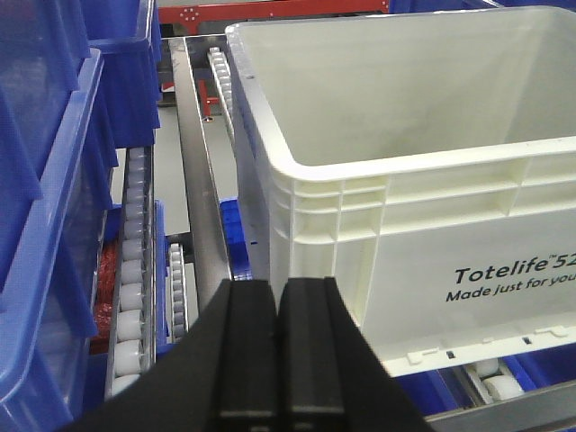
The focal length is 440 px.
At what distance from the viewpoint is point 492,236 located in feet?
1.012

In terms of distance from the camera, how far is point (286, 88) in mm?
488

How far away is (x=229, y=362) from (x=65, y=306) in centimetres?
31.5

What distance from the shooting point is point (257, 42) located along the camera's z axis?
457mm

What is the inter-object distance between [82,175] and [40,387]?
23.8 cm

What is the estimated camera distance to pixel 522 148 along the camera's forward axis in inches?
10.42

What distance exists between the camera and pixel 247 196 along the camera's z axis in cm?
48.6

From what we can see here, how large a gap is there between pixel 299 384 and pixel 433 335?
33.3 cm

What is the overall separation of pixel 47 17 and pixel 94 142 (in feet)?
0.442

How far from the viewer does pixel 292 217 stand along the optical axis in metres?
0.264

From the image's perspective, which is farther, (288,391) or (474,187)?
(474,187)

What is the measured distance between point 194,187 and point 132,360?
23.7 centimetres

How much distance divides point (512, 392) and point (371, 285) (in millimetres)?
183

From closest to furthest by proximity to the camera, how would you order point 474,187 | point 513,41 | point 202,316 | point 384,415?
point 384,415 → point 202,316 → point 474,187 → point 513,41

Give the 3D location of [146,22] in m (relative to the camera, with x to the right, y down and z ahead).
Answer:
(-0.197, -0.264, 0.677)

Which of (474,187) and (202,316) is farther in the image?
(474,187)

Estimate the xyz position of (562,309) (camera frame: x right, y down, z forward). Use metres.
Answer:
(0.246, 0.098, 0.388)

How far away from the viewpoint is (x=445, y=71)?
20.50 inches

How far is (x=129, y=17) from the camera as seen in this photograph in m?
0.704

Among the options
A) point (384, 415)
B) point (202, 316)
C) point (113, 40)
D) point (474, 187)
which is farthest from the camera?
point (113, 40)

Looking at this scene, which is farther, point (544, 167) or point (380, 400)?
point (544, 167)

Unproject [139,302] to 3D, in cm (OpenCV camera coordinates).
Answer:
(-14.3, 11.1, 46.7)

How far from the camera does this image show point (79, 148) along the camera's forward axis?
39.5 centimetres
